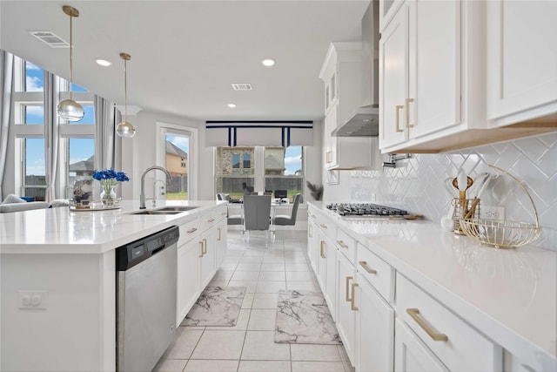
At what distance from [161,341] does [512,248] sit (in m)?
1.84

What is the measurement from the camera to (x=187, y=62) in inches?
129

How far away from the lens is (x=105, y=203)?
248 centimetres

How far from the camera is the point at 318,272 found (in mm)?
2775

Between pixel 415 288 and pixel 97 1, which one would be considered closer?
pixel 415 288

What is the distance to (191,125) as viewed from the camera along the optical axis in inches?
248

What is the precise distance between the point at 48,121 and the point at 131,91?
3418mm

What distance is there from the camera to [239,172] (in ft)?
21.9

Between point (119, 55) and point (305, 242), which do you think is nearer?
point (119, 55)

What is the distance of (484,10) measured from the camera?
2.95 ft

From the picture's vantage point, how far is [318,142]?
642 cm

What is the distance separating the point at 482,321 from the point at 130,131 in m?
4.04

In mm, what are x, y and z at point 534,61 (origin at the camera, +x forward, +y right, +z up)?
(710, 686, 333)

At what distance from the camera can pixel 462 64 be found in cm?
93

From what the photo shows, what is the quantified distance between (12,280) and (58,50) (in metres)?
3.09

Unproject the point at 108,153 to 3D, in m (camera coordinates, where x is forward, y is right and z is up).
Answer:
(5.95, -3.81, 0.72)

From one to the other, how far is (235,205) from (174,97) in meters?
2.81

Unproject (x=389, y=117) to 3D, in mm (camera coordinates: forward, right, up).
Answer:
(1537, 643, 398)

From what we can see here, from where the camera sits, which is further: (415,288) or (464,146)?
(464,146)

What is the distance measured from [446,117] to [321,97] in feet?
12.4

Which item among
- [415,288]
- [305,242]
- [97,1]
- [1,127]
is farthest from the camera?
[1,127]

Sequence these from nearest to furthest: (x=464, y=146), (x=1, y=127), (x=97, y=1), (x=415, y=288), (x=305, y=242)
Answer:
(x=415, y=288) < (x=464, y=146) < (x=97, y=1) < (x=305, y=242) < (x=1, y=127)

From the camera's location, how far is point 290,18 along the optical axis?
239cm
